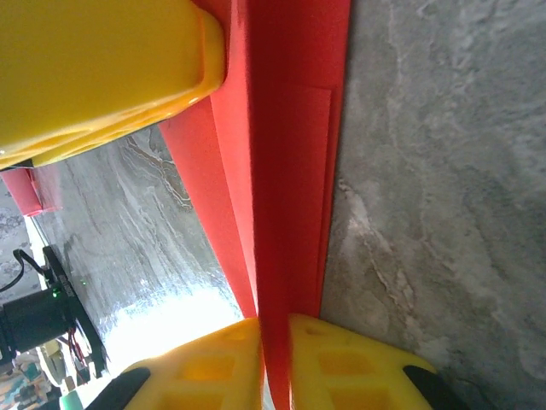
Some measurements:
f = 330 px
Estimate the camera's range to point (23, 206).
16.2 in
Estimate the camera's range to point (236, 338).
3.0 in
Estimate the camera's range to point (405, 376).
2.4 in
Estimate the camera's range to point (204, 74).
2.5 in
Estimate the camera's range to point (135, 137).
5.8 in
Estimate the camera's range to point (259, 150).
2.9 in
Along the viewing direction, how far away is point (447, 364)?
2.5 in
